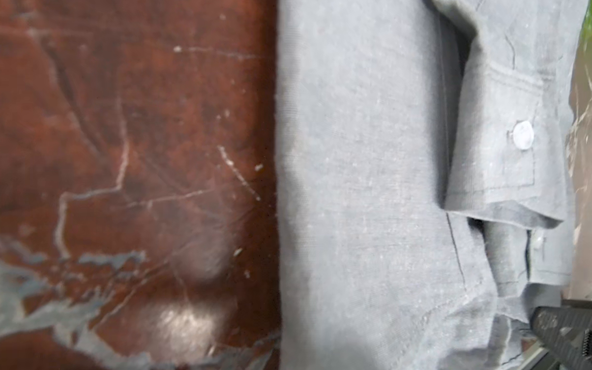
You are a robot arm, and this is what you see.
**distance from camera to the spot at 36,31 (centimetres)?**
6.8 cm

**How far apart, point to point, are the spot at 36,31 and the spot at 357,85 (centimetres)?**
7.7 cm

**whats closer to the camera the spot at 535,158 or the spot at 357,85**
The spot at 357,85

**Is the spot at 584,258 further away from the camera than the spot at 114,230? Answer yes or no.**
Yes

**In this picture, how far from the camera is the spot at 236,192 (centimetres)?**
9.3 cm

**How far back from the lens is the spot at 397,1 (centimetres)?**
11.2 cm

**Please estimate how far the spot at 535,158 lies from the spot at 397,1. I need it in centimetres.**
9.5 cm

